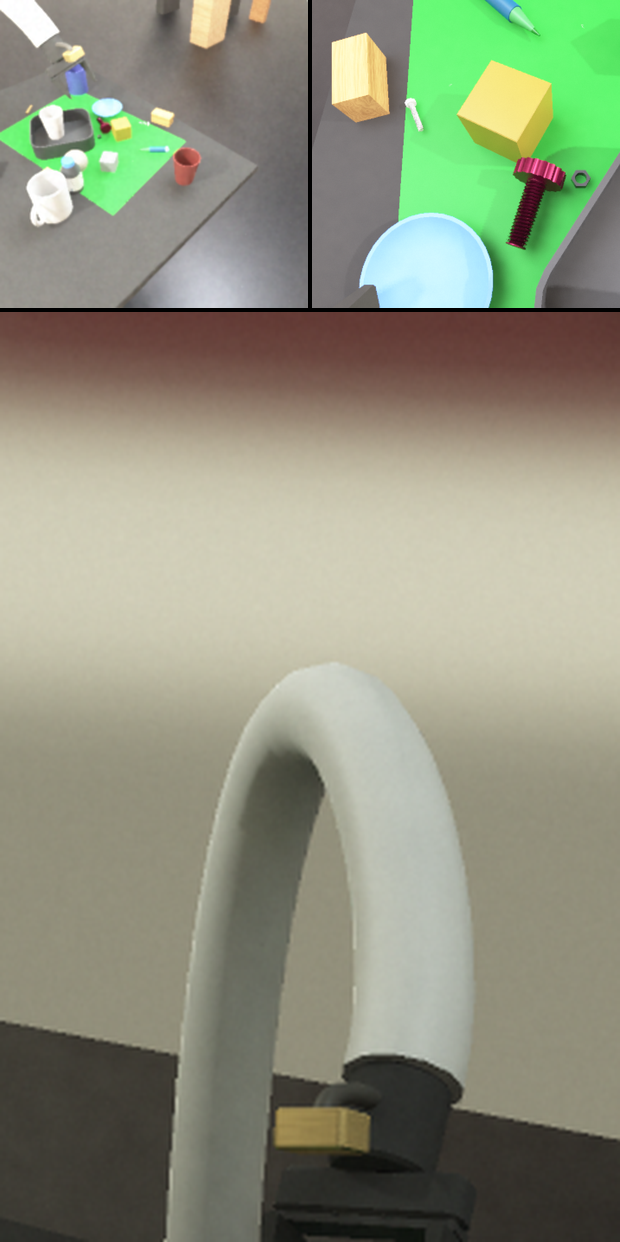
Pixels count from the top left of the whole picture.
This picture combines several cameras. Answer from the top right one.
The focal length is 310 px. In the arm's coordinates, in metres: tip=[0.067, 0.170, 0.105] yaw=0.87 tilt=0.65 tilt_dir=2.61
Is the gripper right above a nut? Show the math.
Nut: at (580, 173)
Spot straight below the gripper: (537, 289)
Offset right in the image: about 0.032 m
Offset up in the image: about 0.085 m
Image right, in the arm's axes = (cos(yaw), sin(yaw)) = (cos(0.87), sin(0.87)) = (0.645, 0.764)
Image up, in the arm's axes = (-sin(yaw), cos(yaw)) = (-0.764, 0.645)
Move = offset right * image right + offset up * image up = 0.032 * (0.645, 0.764) + 0.085 * (-0.764, 0.645) = (-0.044, 0.079) m
New position = tip + move = (0.067, 0.170) + (-0.044, 0.079) = (0.023, 0.249) m
Distance to move = sqrt((-0.044)^2 + 0.079^2) = 0.090 m
Lined up (within 0.02 m)? 0.090 >= 0.02, so no
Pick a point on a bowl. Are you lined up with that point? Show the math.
Bowl: at (428, 286)
Spot straight below the gripper: (537, 289)
Offset right in the image: about -0.087 m
Offset up in the image: about 0.000 m
Image right, in the arm's axes = (cos(yaw), sin(yaw)) = (cos(0.87), sin(0.87)) = (0.645, 0.764)
Image up, in the arm's axes = (-sin(yaw), cos(yaw)) = (-0.764, 0.645)
Move = offset right * image right + offset up * image up = -0.087 * (0.645, 0.764) + 0.000 * (-0.764, 0.645) = (-0.056, -0.066) m
New position = tip + move = (0.067, 0.170) + (-0.056, -0.066) = (0.011, 0.104) m
Distance to move = sqrt((-0.056)^2 + (-0.066)^2) = 0.087 m
Lined up (within 0.02 m)? 0.087 >= 0.02, so no
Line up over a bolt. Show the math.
Bolt: at (532, 195)
Spot straight below the gripper: (537, 289)
Offset right in the image: about -0.005 m
Offset up in the image: about 0.063 m
Image right, in the arm's axes = (cos(yaw), sin(yaw)) = (cos(0.87), sin(0.87)) = (0.645, 0.764)
Image up, in the arm's axes = (-sin(yaw), cos(yaw)) = (-0.764, 0.645)
Move = offset right * image right + offset up * image up = -0.005 * (0.645, 0.764) + 0.063 * (-0.764, 0.645) = (-0.051, 0.037) m
New position = tip + move = (0.067, 0.170) + (-0.051, 0.037) = (0.016, 0.207) m
Distance to move = sqrt((-0.051)^2 + 0.037^2) = 0.063 m
Lined up already (within 0.02 m)? 0.063 >= 0.02, so no
